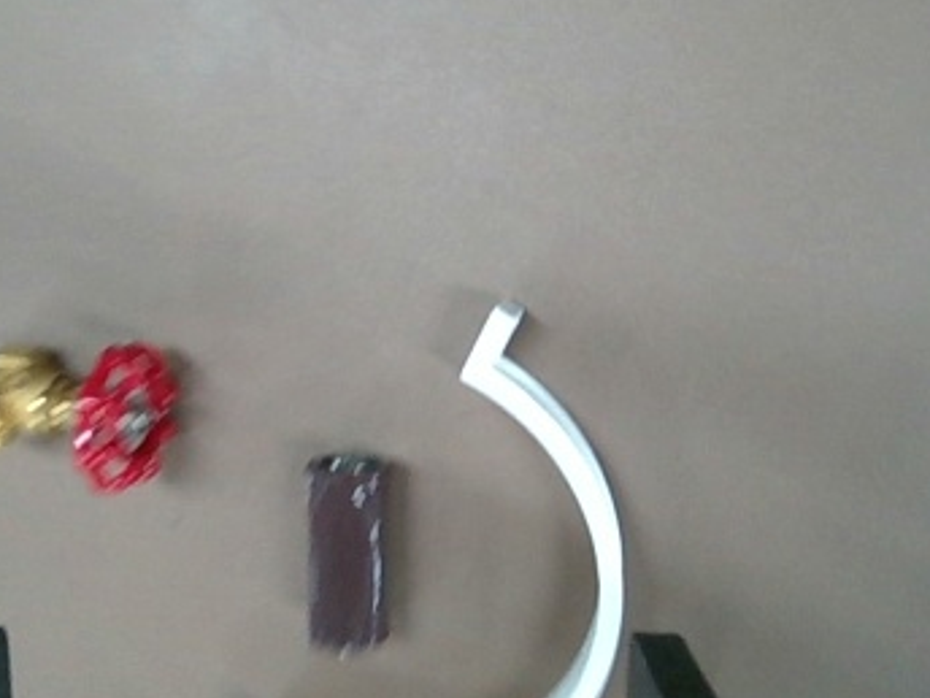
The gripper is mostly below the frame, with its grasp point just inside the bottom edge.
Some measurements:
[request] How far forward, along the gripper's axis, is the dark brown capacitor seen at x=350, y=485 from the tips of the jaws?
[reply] 185 millimeters
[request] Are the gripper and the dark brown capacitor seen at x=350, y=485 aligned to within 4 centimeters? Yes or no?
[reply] yes
